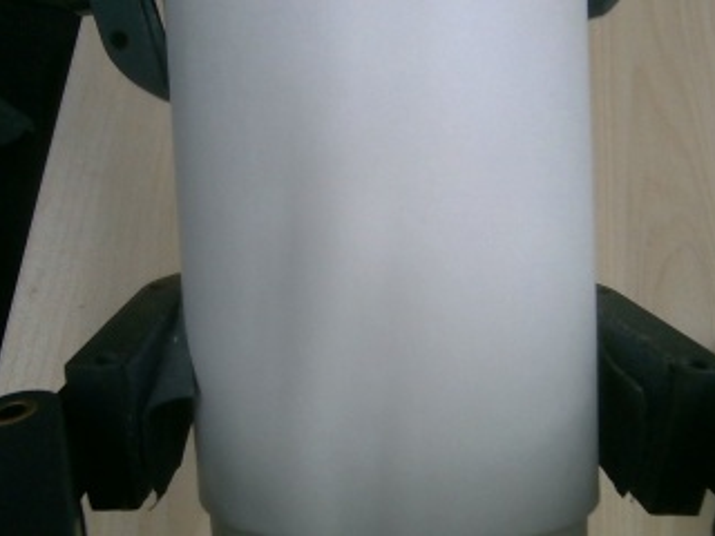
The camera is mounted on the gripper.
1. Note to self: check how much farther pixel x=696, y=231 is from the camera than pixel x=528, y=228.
approximately 161 mm
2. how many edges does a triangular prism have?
nine edges
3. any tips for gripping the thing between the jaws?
squeeze gently, keep it upright
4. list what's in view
white cylinder, dark gripper fingers, wooden surface
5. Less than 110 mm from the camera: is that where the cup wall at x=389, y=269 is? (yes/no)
yes
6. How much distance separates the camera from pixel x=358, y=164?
approximately 60 mm
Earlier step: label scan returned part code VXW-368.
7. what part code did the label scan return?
The label scan returned VXW-368.
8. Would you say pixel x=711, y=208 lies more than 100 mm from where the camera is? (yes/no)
yes
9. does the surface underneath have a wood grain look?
yes, it does
